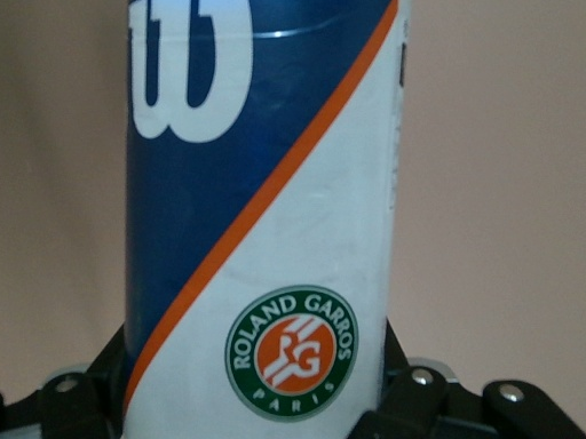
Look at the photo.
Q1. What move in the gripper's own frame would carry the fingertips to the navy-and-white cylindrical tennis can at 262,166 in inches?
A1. You'd move 0.2 inches right, 2.7 inches up and 2.6 inches back.

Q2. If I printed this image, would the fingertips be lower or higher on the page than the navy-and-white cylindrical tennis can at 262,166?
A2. The fingertips are lower in the image.

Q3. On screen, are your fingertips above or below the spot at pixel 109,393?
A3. The fingertips appear above the spot at pixel 109,393 in the picture.

